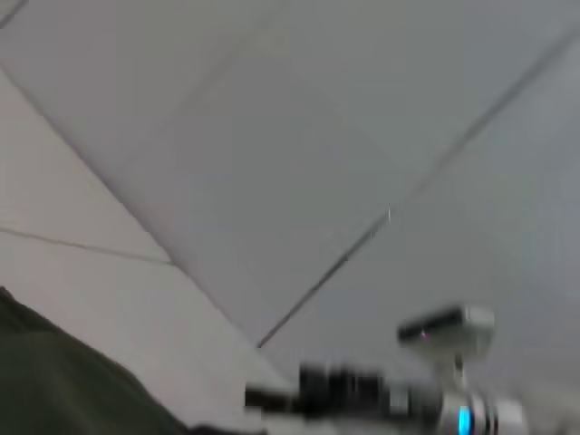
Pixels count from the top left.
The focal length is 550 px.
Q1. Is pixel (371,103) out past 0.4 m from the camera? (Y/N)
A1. Y

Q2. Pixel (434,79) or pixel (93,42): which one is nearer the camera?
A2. Pixel (434,79)

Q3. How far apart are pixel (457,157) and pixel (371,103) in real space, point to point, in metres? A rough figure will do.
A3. 0.15 m

